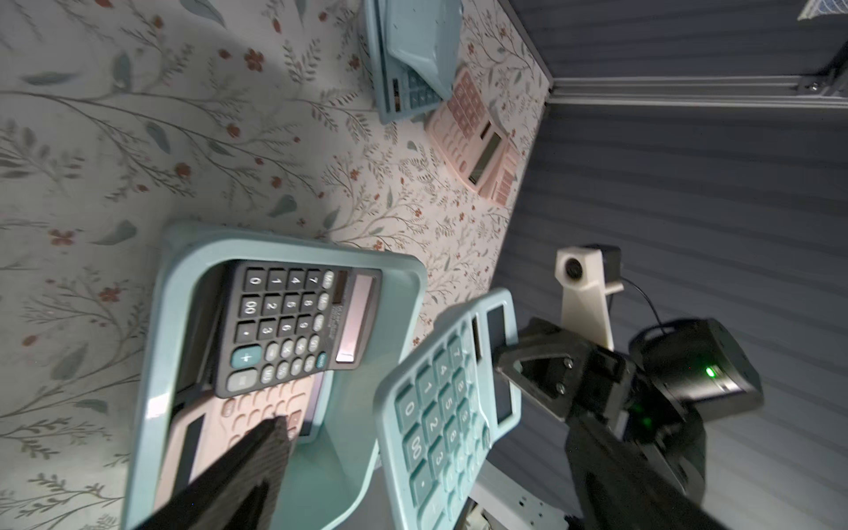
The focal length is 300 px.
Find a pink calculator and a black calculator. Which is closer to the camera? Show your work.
Pink calculator: pixel (478, 149), depth ≈ 50.2 cm
Black calculator: pixel (298, 313), depth ≈ 27.3 cm
Compare the depths: 27.3 < 50.2
Closer: black calculator
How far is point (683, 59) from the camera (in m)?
0.523
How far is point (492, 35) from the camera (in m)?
0.479
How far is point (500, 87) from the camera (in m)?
0.537
